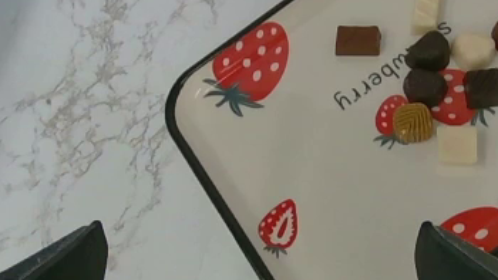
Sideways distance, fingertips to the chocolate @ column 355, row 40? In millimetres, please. Probably 76 millimeters right.
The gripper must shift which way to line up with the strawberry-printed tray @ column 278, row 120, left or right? Going by the photo, right.
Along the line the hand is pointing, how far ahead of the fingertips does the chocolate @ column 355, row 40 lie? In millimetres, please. Estimated 282 millimeters.
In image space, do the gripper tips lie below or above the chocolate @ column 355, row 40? In the 2D image, the gripper tips are below the chocolate @ column 355, row 40.
